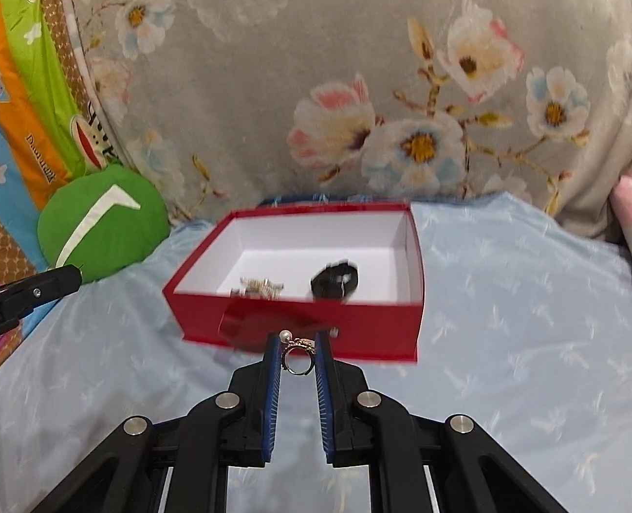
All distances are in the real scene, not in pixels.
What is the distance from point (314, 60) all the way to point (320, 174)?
244 millimetres

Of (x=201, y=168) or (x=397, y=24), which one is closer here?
(x=397, y=24)

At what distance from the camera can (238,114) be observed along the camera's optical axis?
546 millimetres

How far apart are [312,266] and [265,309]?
0.662 feet

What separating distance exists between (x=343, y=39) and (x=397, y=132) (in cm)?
20.5

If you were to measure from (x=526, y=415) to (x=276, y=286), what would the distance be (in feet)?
1.323

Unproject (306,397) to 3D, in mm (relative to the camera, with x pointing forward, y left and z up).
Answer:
(307, 9, -155)

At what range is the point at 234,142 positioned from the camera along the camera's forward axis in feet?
1.946

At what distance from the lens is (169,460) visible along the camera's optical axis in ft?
0.186

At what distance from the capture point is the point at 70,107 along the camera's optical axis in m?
0.506

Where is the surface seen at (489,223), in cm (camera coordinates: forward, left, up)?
(52.2, -34.1, 6.7)

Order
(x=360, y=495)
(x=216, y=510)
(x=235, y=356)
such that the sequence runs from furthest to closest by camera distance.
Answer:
(x=235, y=356) → (x=360, y=495) → (x=216, y=510)

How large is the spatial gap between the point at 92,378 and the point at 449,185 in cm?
74.8

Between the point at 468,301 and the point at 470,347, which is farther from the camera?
the point at 468,301

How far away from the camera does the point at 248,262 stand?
1.842 feet

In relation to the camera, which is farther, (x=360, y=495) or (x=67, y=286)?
(x=360, y=495)

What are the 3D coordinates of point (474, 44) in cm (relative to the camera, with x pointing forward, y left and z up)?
(37.8, -28.3, 37.4)

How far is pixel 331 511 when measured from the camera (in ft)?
0.625

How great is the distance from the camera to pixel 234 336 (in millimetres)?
332

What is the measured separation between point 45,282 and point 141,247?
61.4 cm

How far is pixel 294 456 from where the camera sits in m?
0.244

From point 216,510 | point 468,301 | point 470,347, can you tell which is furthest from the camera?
point 468,301

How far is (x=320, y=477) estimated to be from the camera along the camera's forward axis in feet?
0.730
